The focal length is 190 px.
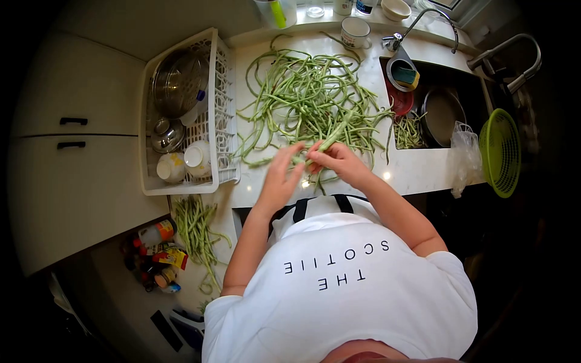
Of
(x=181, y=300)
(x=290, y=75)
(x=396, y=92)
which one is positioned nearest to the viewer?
(x=290, y=75)

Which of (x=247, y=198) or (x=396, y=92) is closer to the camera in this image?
(x=247, y=198)

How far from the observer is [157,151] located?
1.739 ft

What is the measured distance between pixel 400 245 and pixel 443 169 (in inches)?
18.50

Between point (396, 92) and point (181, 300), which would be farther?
point (181, 300)

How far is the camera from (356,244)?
240 mm

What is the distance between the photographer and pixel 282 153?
1.197 feet

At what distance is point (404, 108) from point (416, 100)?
0.450 ft

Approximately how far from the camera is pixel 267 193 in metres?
0.36

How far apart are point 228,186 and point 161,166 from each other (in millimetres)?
247

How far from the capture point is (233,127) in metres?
0.57

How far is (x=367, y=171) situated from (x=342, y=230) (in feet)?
0.45

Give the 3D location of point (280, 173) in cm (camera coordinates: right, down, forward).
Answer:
(-2.1, -0.9, 35.3)

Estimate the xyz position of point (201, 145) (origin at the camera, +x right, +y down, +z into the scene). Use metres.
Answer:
(-0.263, -0.095, 0.490)

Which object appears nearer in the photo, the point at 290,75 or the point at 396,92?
the point at 290,75

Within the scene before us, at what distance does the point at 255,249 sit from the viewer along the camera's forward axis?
13.78 inches

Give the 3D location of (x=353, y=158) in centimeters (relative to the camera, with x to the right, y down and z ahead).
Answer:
(12.0, -3.8, 34.4)

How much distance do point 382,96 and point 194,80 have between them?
61.9 cm

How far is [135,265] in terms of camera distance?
545 mm

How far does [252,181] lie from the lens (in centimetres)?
58.9

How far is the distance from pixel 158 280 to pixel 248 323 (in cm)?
79.9

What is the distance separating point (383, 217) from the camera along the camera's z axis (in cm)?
35.4

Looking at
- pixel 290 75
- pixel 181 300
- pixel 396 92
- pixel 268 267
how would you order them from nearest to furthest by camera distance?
1. pixel 268 267
2. pixel 290 75
3. pixel 396 92
4. pixel 181 300
